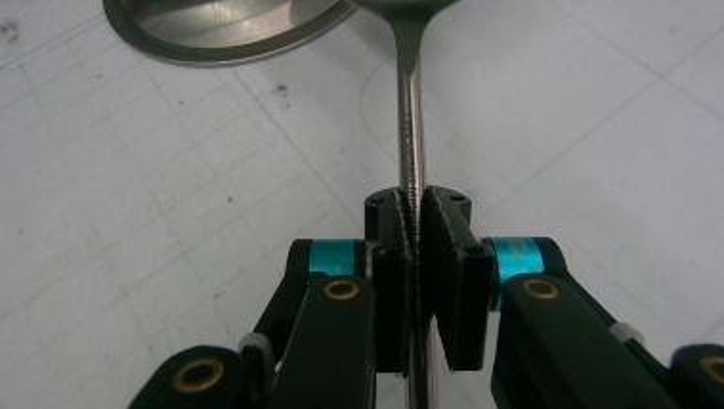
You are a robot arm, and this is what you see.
Is the spot at (379, 79) more than 8 cm from where the picture was taken?
Yep

Locate the bowl and estimate the distance from the camera (centimeters). (Use 'unknown' if it's out of view.)
(237, 6), 19 cm

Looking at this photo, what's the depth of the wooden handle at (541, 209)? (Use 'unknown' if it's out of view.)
unknown

